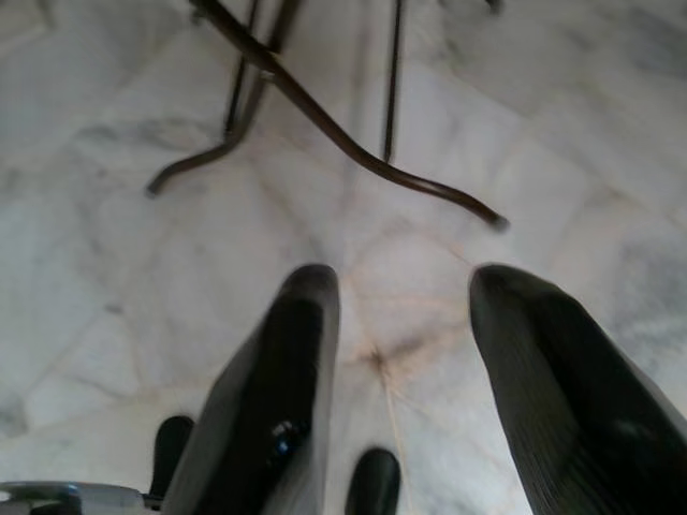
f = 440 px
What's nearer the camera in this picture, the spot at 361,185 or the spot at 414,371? the spot at 414,371
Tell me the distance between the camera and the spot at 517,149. 0.818 meters
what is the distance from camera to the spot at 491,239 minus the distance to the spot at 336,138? 0.162 meters
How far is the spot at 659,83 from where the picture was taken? 0.847 meters
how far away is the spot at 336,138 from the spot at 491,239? 0.334 meters
